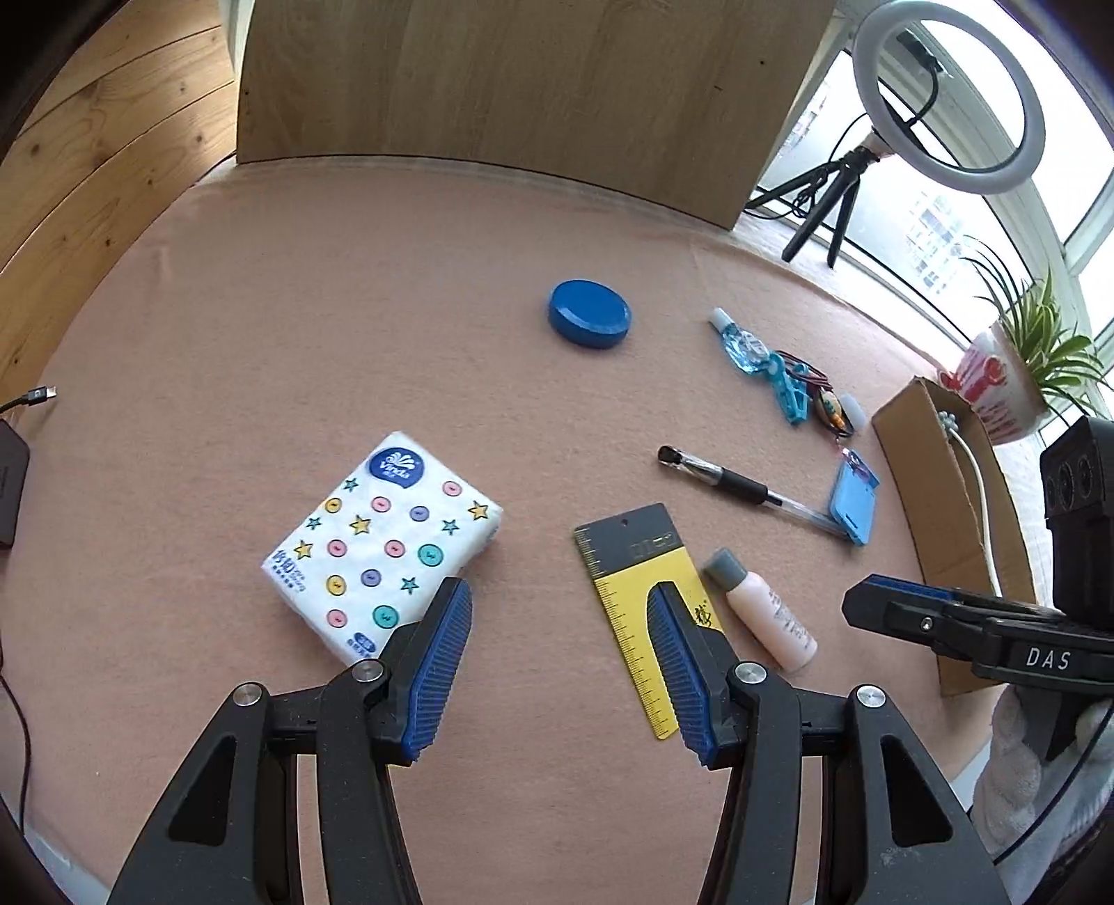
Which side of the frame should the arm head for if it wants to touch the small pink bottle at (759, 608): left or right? Right.
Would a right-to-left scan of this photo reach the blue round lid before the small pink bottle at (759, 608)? No.
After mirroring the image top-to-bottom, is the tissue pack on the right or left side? Left.
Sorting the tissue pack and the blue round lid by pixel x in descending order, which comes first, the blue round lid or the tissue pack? The blue round lid.
